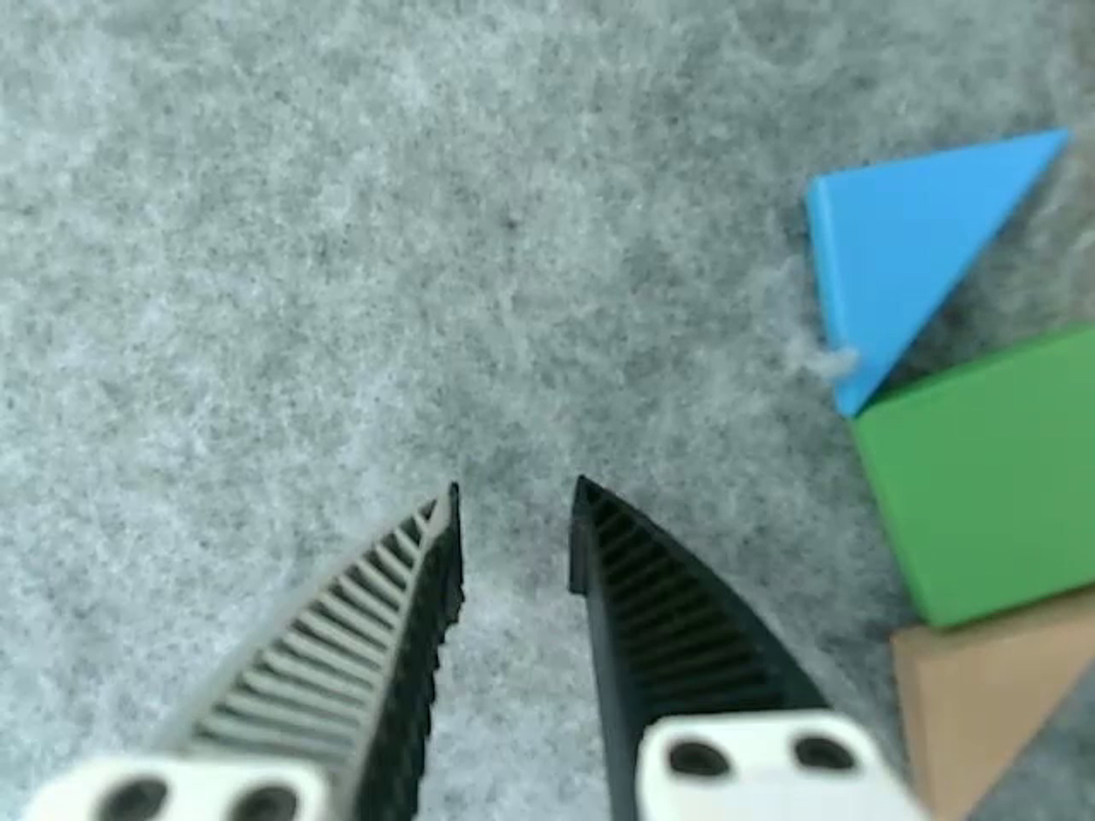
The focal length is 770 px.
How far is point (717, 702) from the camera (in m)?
0.08
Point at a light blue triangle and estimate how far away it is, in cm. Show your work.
Position in the image: (907, 248)
Edges: (828, 175), (960, 277)
Span in the image = sqrt((960 - 828)^2 + (277 - 175)^2) = 167 px
Physical span ≈ 2.3 cm
Distance from the camera = focal length * physical span / span in the image = 770 * 2.3 / 167 = 10.6 cm
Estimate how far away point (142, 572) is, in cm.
13.5
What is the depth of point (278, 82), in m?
0.12
